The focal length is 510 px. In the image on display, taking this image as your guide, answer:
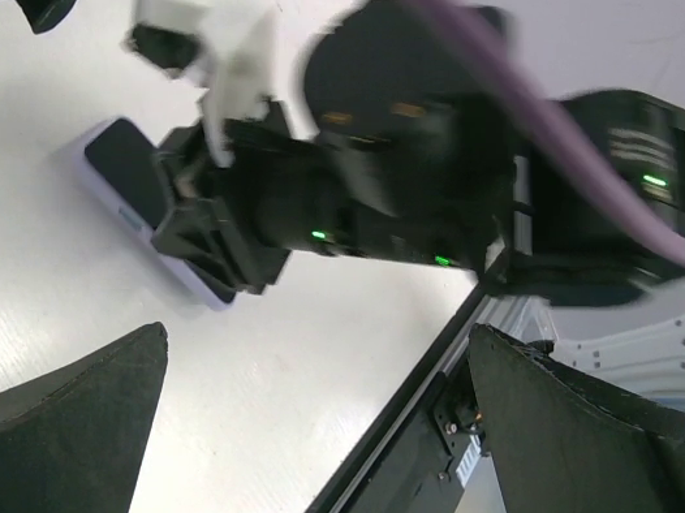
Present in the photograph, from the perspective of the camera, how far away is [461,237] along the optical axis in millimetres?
212

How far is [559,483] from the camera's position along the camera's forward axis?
9.3 cm

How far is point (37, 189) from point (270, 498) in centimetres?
28.8

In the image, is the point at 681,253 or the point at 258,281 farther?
the point at 258,281

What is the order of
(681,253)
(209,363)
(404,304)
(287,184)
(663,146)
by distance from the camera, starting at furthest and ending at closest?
(404,304) → (209,363) → (287,184) → (663,146) → (681,253)

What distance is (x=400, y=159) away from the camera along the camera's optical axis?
166 mm

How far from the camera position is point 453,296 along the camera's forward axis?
0.681 m

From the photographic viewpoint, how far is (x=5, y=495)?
0.072 metres

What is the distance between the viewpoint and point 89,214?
1.111 feet

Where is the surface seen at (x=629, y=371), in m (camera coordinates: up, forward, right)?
(-0.098, 0.438, 0.244)

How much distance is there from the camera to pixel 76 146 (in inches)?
13.24

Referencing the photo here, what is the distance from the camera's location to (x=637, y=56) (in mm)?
674

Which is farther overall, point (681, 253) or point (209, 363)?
point (209, 363)

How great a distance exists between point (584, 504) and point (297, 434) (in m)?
0.380

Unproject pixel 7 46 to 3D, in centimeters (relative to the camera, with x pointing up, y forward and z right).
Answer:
(13.5, 32.1, -21.5)

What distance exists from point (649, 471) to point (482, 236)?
141 mm

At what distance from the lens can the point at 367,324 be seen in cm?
53.6

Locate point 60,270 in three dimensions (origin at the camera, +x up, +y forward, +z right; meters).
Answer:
(-0.009, 0.318, -0.180)

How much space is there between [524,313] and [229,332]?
569 mm

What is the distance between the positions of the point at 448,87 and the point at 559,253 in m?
0.085

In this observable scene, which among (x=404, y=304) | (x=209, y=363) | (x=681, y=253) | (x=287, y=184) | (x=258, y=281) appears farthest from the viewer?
(x=404, y=304)

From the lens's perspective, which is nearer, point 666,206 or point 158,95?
point 666,206

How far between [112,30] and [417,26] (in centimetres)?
30.8
